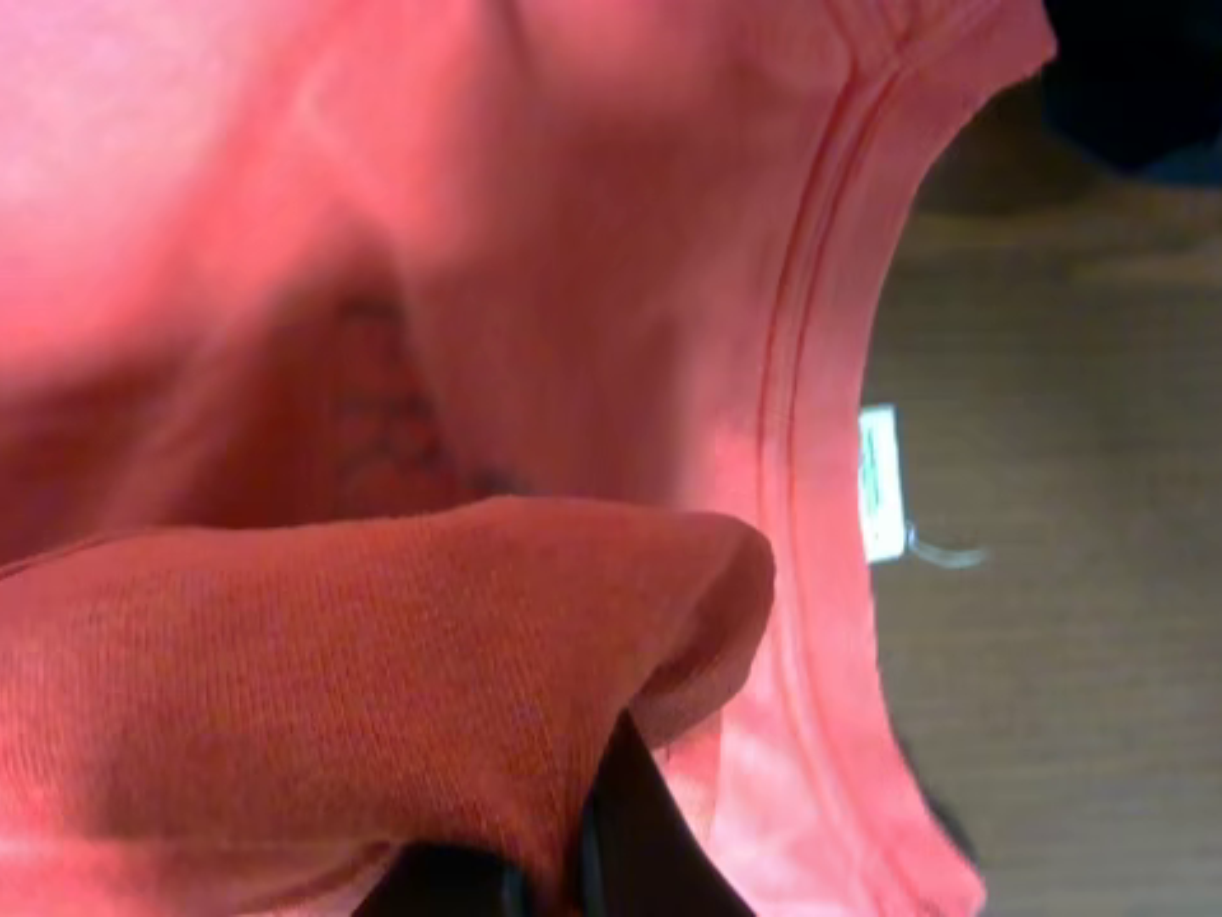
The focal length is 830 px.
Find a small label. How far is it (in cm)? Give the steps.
Location: (884, 523)
Edge pixels: (871, 406), (886, 558)
Size in pixels = √((886 - 871)² + (558 - 406)²) = 153 px
Actual size ≈ 3.4 cm
Depth = focal length · actual size / size in pixels = 830 · 3.4 / 153 = 18.4 cm
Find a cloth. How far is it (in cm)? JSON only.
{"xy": [227, 263], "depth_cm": 16.7}
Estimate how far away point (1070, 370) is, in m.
0.180
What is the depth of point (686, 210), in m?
0.170
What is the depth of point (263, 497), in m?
0.172
